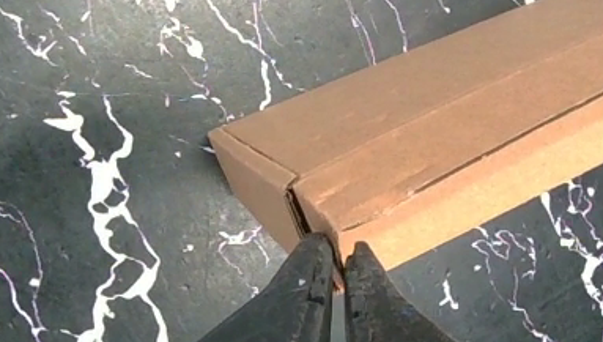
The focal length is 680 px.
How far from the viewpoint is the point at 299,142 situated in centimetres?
20.0

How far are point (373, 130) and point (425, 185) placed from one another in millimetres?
34

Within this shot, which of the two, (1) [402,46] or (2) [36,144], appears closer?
(2) [36,144]

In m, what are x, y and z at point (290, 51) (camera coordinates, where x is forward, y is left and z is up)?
(0.288, 0.004, 0.050)

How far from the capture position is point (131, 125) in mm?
276

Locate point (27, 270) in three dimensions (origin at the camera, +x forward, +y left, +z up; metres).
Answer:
(0.274, 0.107, -0.039)

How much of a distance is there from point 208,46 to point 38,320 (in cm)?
12.9

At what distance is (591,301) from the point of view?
0.345m

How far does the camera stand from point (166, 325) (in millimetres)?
291

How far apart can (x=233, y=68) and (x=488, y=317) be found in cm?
17.2

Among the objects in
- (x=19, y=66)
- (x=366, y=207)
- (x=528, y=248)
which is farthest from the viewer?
(x=528, y=248)

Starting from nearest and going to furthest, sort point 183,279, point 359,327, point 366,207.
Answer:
point 359,327
point 366,207
point 183,279

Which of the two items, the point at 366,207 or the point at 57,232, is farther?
the point at 57,232

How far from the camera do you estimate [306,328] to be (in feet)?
0.306

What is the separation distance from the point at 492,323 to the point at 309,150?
0.619ft

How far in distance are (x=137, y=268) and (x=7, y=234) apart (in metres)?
0.051

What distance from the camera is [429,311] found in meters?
0.322

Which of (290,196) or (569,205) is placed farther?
(569,205)

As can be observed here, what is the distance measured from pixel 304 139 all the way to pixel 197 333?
5.11 inches

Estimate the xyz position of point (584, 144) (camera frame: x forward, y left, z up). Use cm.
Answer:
(17.0, -7.3, 0.7)

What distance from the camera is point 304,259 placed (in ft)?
0.407

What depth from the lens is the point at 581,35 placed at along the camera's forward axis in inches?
7.82

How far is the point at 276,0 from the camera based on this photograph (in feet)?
0.930
